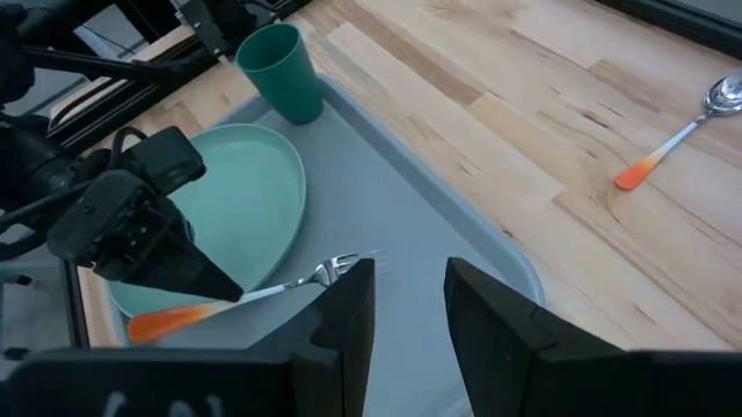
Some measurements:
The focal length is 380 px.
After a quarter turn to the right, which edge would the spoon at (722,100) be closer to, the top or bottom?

bottom

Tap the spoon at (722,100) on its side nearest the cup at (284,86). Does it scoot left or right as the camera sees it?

right

